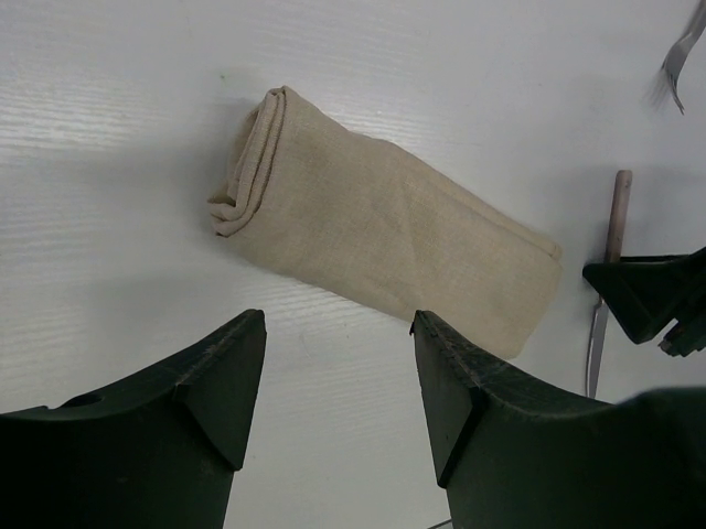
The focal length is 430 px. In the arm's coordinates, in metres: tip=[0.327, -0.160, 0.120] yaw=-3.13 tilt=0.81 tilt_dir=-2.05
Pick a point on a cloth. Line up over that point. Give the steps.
Cloth: at (324, 204)
Where the gripper would land: (264, 267)
Offset right in the image ~ 0.032 m
Offset up in the image ~ 0.034 m
Image right, in the arm's axes = (cos(yaw), sin(yaw)) = (cos(-3.13), sin(-3.13)) = (-1.000, -0.012)
Image up, in the arm's axes = (-sin(yaw), cos(yaw)) = (0.012, -1.000)
Move = offset right * image right + offset up * image up = 0.032 * (-1.000, -0.012) + 0.034 * (0.012, -1.000) = (-0.032, -0.034) m
New position = tip + move = (0.327, -0.160) + (-0.032, -0.034) = (0.295, -0.194) m
Distance to move = sqrt((-0.032)**2 + (-0.034)**2) = 0.047 m
Already lined up (within 0.02 m)? 0.047 >= 0.02, so no
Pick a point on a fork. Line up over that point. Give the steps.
Fork: at (675, 60)
Where the gripper would land: (264, 267)
Offset right in the image ~ 0.368 m
Offset up in the image ~ 0.147 m
Image right, in the arm's axes = (cos(yaw), sin(yaw)) = (cos(-3.13), sin(-3.13)) = (-1.000, -0.012)
Image up, in the arm's axes = (-sin(yaw), cos(yaw)) = (0.012, -1.000)
Move = offset right * image right + offset up * image up = 0.368 * (-1.000, -0.012) + 0.147 * (0.012, -1.000) = (-0.366, -0.151) m
New position = tip + move = (0.327, -0.160) + (-0.366, -0.151) = (-0.039, -0.311) m
Distance to move = sqrt((-0.366)**2 + (-0.151)**2) = 0.396 m
Already lined up (within 0.02 m)? 0.396 >= 0.02, so no
